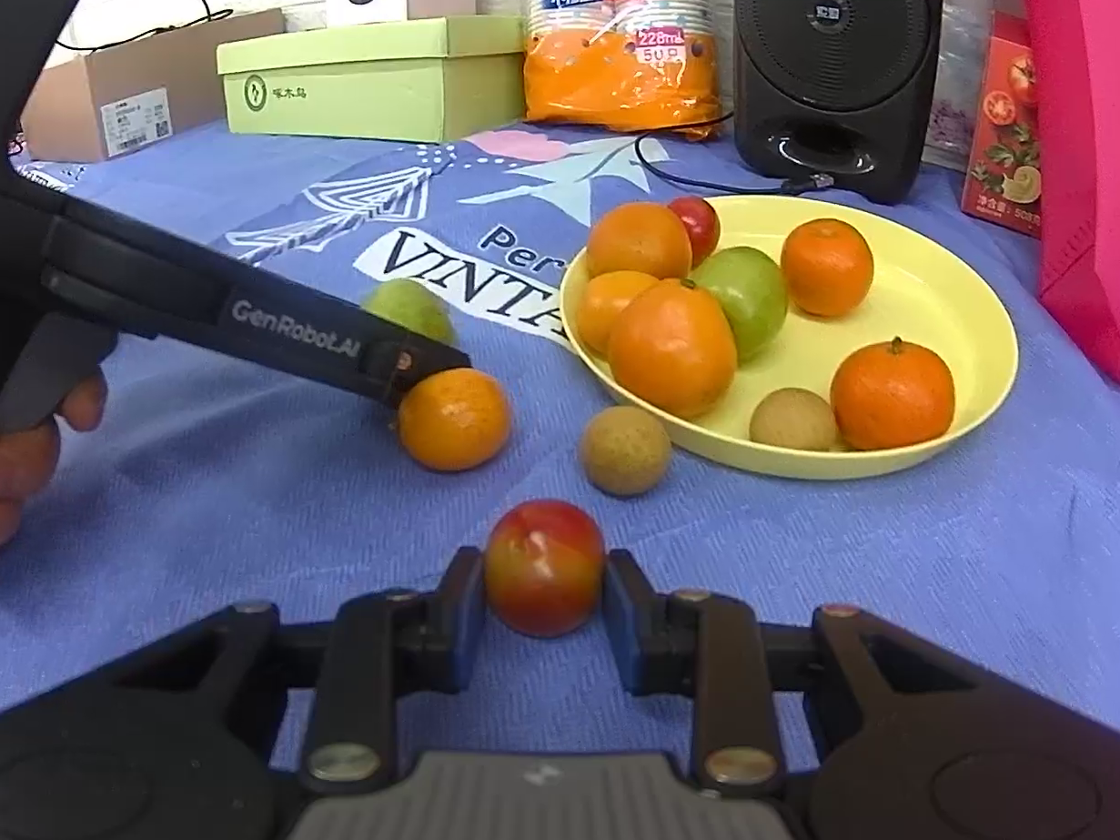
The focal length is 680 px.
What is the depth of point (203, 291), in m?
0.12
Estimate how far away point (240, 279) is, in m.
0.13
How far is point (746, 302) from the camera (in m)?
0.22
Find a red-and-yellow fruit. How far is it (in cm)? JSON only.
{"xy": [545, 579], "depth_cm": 12.7}
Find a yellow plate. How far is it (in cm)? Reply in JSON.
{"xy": [962, 293], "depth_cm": 25.0}
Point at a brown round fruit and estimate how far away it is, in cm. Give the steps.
Position in the image: (624, 450)
Endpoints: (587, 422), (661, 481)
Size in the image = sqrt((661 - 587)^2 + (481 - 422)^2) = 95 px
Actual size ≈ 2.7 cm
Depth = focal length * actual size / size in the image = 680 * 2.7 / 95 = 19.3 cm
